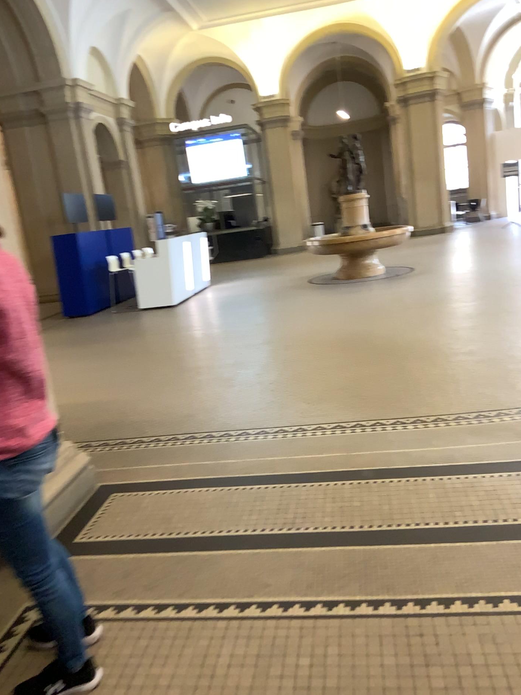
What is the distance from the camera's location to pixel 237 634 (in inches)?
80.6

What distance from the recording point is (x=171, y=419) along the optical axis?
4.36 m

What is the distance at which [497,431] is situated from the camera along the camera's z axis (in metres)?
3.39

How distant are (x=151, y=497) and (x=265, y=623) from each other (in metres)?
1.24

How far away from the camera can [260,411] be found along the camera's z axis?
170 inches

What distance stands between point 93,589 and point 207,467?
1160 millimetres

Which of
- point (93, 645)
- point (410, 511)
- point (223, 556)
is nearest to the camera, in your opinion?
point (93, 645)

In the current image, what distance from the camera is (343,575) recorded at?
7.39 ft

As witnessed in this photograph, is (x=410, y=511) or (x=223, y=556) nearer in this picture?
(x=223, y=556)

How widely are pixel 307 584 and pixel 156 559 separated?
0.70 meters

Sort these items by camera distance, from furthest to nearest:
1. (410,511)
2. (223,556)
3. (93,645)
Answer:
(410,511), (223,556), (93,645)

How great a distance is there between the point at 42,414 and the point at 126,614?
97 cm

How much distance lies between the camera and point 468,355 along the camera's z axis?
478 cm

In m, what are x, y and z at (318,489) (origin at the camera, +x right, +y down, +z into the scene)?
(0.30, 0.72, 3.01)

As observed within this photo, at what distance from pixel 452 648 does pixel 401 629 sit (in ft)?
0.55

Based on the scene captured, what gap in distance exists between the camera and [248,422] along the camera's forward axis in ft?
13.5

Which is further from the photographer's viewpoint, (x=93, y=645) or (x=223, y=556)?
(x=223, y=556)

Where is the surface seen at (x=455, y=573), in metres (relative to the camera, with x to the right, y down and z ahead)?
(0.71, 0.82, 2.16)

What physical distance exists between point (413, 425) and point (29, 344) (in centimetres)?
262

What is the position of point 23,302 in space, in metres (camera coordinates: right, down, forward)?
(-0.64, -0.12, 1.61)

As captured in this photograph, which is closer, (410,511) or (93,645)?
(93,645)

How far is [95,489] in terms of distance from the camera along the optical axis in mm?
3318

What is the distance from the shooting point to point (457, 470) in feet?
9.87
